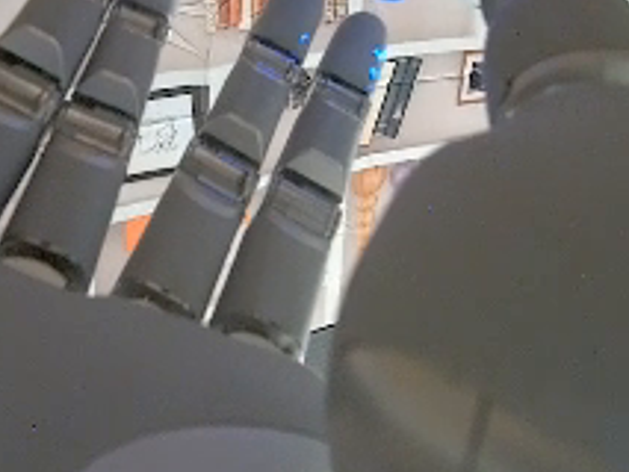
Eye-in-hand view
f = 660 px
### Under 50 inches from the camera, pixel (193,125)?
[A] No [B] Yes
[B] Yes

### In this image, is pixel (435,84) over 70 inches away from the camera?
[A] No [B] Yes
[A] No

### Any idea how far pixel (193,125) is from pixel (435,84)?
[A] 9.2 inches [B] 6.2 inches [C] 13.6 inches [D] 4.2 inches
[C] 13.6 inches

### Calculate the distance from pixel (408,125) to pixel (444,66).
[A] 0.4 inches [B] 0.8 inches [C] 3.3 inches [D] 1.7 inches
[C] 3.3 inches

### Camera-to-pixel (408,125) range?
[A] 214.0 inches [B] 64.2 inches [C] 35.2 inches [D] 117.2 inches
[C] 35.2 inches

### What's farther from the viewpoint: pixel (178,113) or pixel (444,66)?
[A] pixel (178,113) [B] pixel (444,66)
[B] pixel (444,66)

